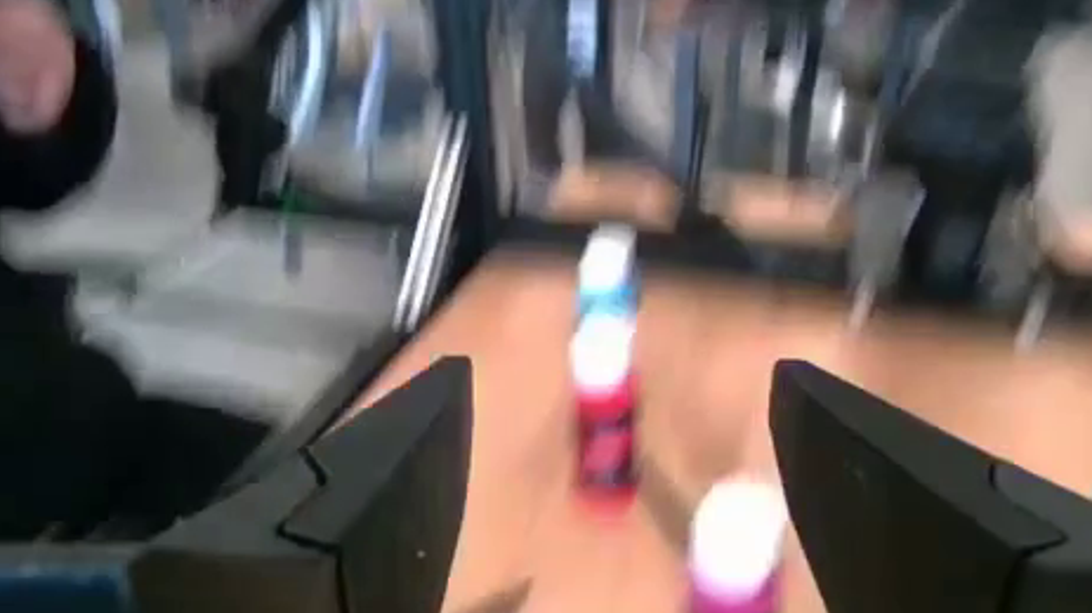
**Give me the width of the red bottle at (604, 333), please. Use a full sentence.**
The red bottle at (604, 333) has a width of 1.1 inches.

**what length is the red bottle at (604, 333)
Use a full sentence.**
The true length of the red bottle at (604, 333), not its pixel size, is 3.6 inches.

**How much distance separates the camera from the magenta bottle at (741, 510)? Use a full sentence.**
The magenta bottle at (741, 510) sits 10.1 inches from the camera.

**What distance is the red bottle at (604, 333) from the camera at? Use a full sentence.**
In camera coordinates, the red bottle at (604, 333) has a depth of 14.0 inches.

